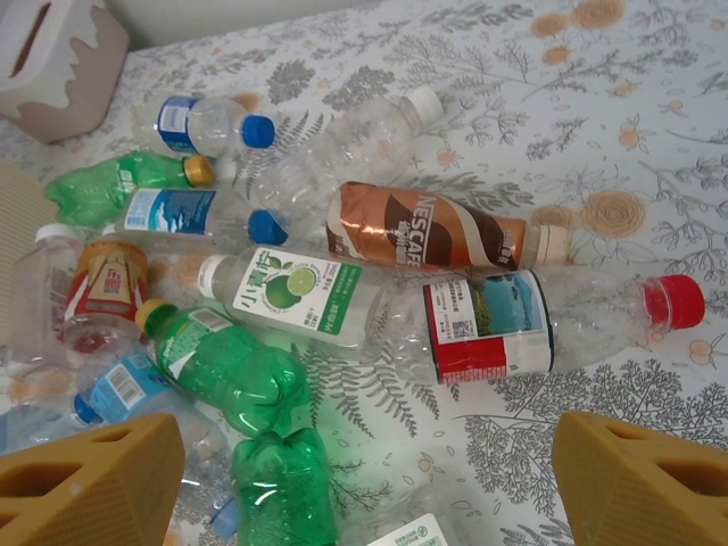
Q1. depth of the white label seen at (423,531)
[centimeters] Leave out the unit.
A1. 23.9

Q2. How far are the fingers' ends from the crushed green bottle seen at (281,474), in centimeters? Leave out the unit.
A2. 20.2

Q3. To center the gripper on the white label seen at (423,531), go left or right?
A3. right

Q4. In the gripper frame, how far must I translate up or down so I'm aligned with the white label seen at (423,531), in centimeters?
A4. 15.9 down

